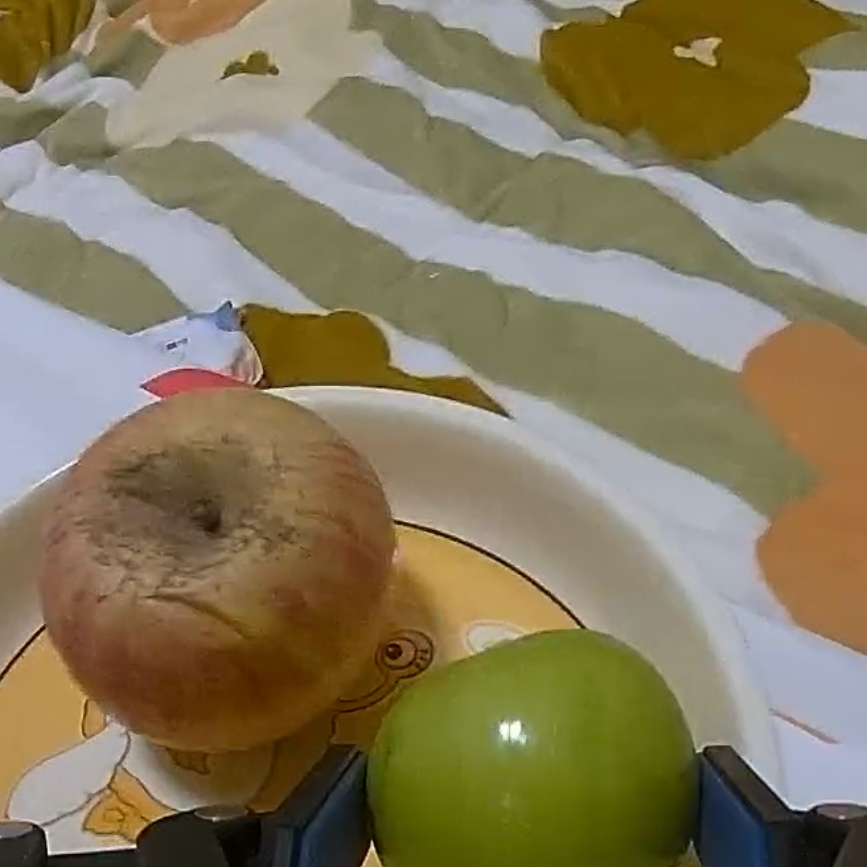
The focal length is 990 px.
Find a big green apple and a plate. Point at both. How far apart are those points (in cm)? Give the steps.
Big green apple: at (534, 779), depth: about 12.2 cm
Plate: at (512, 546), depth: about 22.8 cm
Gap across the image: about 2.9 cm
Depth gap = 22.8 - 12.2 = 10.6 cm
Distance = sqrt(gap across the image^2 + depth gap^2) = sqrt(2.9^2 + 10.6^2) = 11.0 cm
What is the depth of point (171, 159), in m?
0.740
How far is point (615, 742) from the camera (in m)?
0.125
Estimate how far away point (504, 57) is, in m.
0.781
